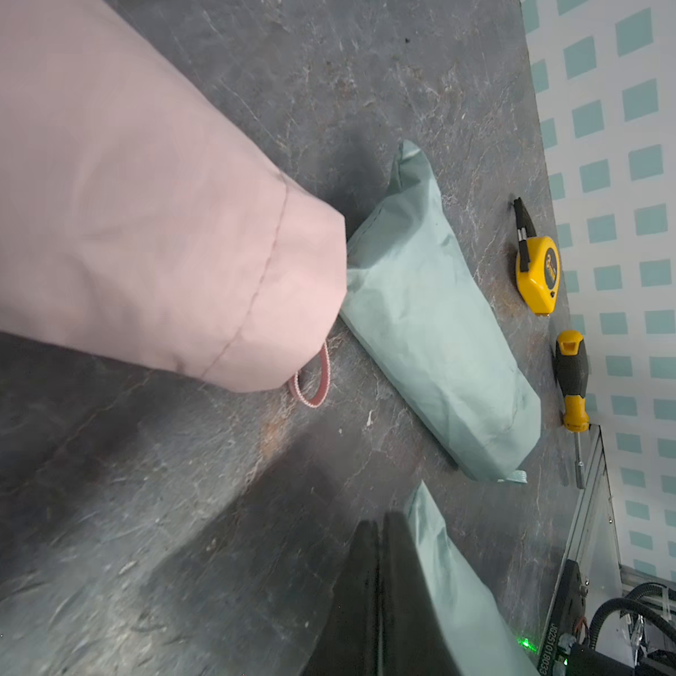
> Say how far the tool tip is from the screwdriver.
A) 6.7 in B) 14.6 in
B)
